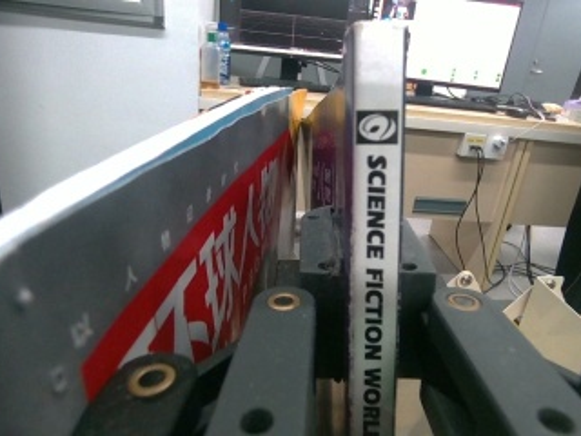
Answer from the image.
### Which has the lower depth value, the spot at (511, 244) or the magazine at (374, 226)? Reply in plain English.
The nearer to the camera, of the spot at (511, 244) and the magazine at (374, 226), is the magazine at (374, 226).

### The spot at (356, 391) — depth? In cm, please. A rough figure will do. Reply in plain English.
The spot at (356, 391) has a depth from the camera of 7 cm.

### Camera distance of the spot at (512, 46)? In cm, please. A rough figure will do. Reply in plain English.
Measured from the camera, the spot at (512, 46) is 164 cm away.

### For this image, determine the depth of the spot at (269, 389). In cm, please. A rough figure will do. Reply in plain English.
Measured from the camera, the spot at (269, 389) is 5 cm away.

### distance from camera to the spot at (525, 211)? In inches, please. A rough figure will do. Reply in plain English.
In camera coordinates, the spot at (525, 211) has a depth of 62 in.

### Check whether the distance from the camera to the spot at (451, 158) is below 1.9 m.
yes

